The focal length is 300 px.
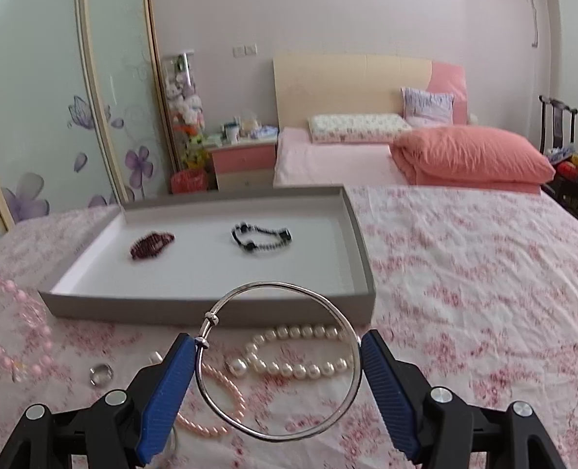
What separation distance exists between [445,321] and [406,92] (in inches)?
83.25

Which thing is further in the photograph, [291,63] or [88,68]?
[291,63]

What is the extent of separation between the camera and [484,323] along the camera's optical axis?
209 mm

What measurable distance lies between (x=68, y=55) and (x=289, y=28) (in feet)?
4.874

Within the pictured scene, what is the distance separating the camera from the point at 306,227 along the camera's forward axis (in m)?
0.357

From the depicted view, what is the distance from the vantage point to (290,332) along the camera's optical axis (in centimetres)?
21.8

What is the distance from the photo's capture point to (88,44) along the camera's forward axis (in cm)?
108.0

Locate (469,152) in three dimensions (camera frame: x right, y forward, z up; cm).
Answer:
(71.2, 100.6, 33.7)

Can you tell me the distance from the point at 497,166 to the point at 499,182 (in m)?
0.073

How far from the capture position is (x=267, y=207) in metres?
0.395

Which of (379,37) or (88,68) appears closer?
(88,68)

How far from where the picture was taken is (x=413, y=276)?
0.270 metres

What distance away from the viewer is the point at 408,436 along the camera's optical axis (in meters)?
0.062

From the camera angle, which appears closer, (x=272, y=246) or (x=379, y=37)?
(x=272, y=246)

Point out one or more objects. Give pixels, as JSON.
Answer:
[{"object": "grey tray", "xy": [207, 307]}, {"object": "white pearl bracelet", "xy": [294, 350]}, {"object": "pink pearl bracelet", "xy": [221, 402]}, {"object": "black bracelet", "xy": [260, 238]}, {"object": "small silver ring", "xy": [101, 374]}, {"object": "dark red bracelet", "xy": [150, 244]}]

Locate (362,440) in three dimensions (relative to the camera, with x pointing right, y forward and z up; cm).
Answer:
(4.5, 14.4, -12.1)

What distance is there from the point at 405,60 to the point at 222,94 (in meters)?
1.396

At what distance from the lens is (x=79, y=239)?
396mm
